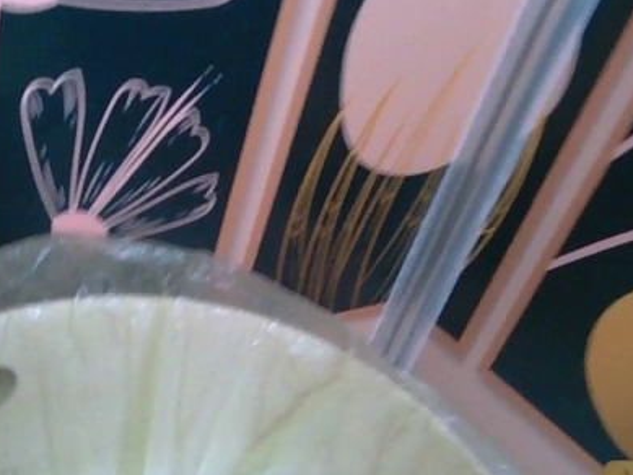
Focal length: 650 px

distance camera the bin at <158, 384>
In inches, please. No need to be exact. ~12 inches
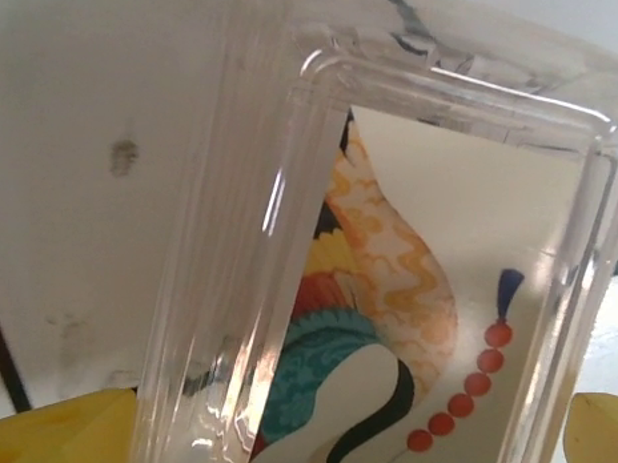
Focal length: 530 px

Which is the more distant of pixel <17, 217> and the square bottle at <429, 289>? pixel <17, 217>
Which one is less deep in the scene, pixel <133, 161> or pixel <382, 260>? pixel <382, 260>
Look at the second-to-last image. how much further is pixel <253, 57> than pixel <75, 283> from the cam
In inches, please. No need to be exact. ~6 inches
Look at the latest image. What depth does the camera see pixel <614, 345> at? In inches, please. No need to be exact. ~5 inches
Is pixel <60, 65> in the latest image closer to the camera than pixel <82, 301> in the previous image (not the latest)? yes
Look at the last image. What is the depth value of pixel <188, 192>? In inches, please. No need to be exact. ~4 inches
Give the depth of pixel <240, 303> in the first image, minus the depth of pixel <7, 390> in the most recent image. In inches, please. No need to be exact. 7 inches
